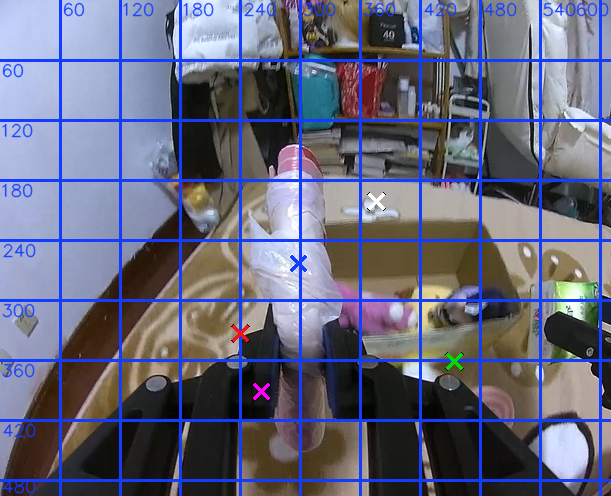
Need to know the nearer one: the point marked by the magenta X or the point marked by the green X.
The point marked by the magenta X
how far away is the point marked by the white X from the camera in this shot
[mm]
550mm
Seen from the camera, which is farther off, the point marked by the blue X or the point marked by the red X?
The point marked by the red X
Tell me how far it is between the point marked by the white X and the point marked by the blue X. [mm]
487mm
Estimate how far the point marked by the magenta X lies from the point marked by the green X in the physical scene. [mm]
308mm
